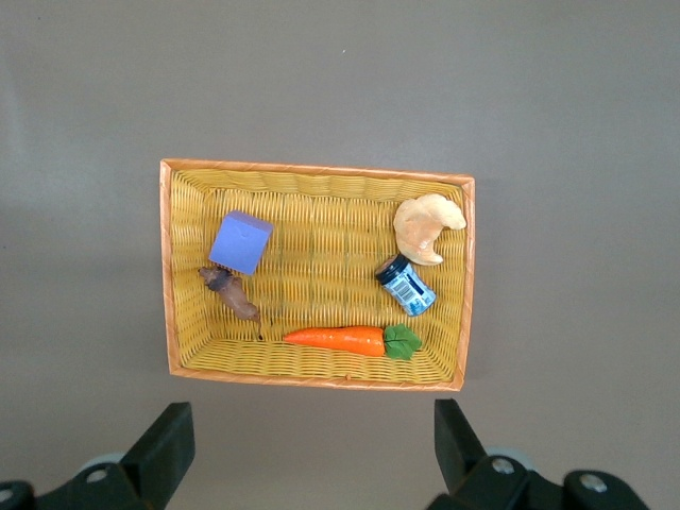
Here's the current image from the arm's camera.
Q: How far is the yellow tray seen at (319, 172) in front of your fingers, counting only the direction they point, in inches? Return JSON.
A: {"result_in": 14.2}
